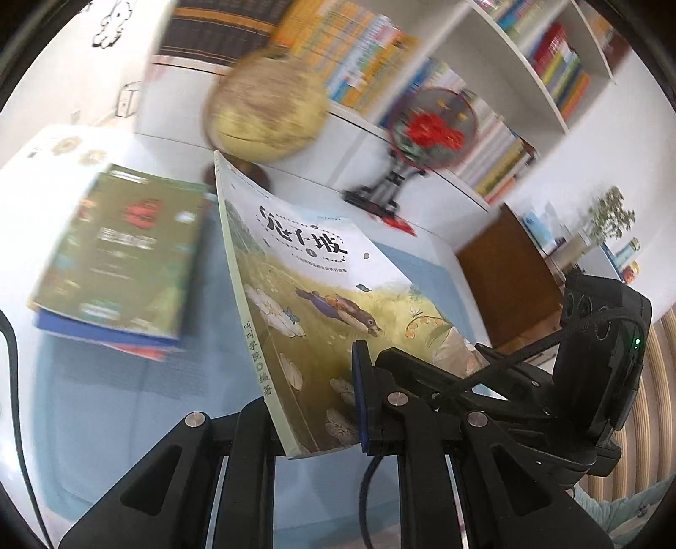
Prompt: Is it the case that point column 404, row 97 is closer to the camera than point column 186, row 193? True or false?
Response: false

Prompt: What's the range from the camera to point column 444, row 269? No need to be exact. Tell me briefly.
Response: Estimated at 0.65 m.

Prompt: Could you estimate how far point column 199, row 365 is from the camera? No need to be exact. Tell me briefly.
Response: 0.23 m from the camera.

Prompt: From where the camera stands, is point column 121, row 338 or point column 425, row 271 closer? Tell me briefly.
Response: Looks like point column 121, row 338.

